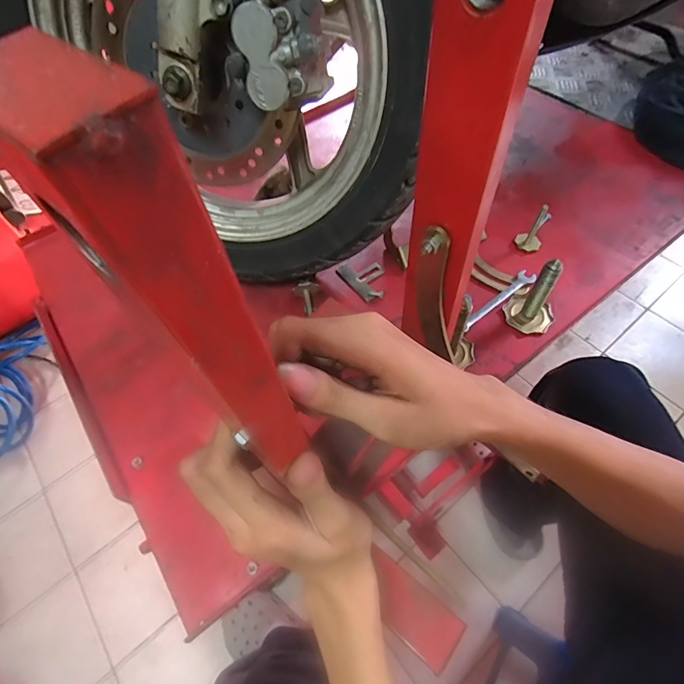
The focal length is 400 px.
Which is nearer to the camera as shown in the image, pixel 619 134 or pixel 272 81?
pixel 272 81

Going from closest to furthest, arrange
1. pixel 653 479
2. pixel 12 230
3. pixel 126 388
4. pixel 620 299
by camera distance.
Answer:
1. pixel 653 479
2. pixel 126 388
3. pixel 12 230
4. pixel 620 299

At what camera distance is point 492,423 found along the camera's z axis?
8.78 inches

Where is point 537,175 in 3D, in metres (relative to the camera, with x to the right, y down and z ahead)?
(0.311, -0.266, 0.643)

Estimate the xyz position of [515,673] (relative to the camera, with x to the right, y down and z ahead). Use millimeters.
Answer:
(286, 547, 665)

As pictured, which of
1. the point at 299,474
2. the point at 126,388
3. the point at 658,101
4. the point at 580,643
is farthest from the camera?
the point at 658,101

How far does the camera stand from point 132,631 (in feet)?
2.493

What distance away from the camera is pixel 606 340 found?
1.053 m

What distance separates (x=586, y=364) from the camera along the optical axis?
1.392ft

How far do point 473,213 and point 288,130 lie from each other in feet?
0.768

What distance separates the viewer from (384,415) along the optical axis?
197 mm

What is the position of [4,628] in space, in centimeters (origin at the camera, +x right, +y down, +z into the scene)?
(-64.5, 54.6, 76.9)

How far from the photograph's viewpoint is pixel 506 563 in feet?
2.498

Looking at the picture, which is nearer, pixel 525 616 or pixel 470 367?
pixel 470 367

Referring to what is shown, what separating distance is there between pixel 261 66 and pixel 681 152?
67.6 cm

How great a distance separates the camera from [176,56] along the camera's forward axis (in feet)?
1.021

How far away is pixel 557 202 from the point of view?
60.1cm

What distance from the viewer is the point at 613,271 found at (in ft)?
1.710

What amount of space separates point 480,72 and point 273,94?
20.0cm

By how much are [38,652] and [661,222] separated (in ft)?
4.131

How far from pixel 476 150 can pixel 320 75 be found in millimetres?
198

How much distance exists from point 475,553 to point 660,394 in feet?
1.977

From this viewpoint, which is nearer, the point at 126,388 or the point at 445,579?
the point at 126,388
